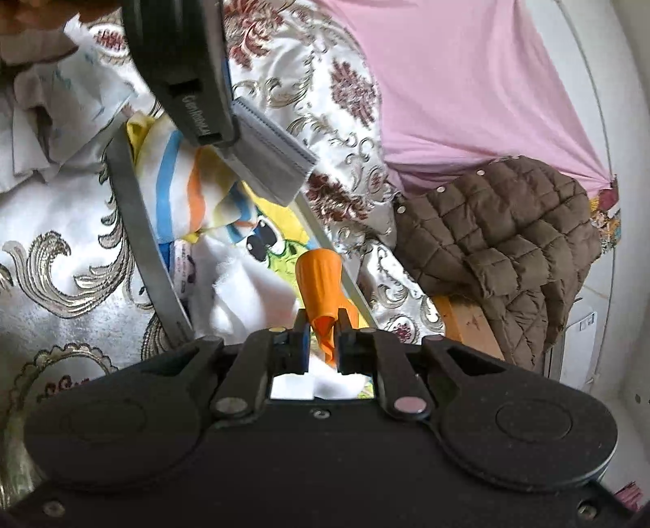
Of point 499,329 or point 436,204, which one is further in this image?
point 436,204

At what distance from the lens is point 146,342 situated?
0.487ft

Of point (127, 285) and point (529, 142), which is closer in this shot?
point (127, 285)

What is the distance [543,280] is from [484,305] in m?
0.171

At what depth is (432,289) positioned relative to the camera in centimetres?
71.8

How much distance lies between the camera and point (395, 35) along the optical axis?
844 mm

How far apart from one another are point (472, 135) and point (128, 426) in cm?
119.1

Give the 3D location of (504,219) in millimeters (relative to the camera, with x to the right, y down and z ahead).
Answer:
(480, -86, 720)

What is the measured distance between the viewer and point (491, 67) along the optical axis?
0.872 meters

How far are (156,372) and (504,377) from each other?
3.59 inches

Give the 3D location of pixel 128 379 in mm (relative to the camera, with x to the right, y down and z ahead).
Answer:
(-48, 31, 57)

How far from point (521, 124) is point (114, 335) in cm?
132.0

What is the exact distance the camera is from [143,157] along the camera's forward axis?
0.459 feet

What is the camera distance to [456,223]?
78.2 cm

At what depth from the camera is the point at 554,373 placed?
138.0 cm

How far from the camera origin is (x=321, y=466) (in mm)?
42

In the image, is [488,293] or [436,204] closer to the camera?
[488,293]
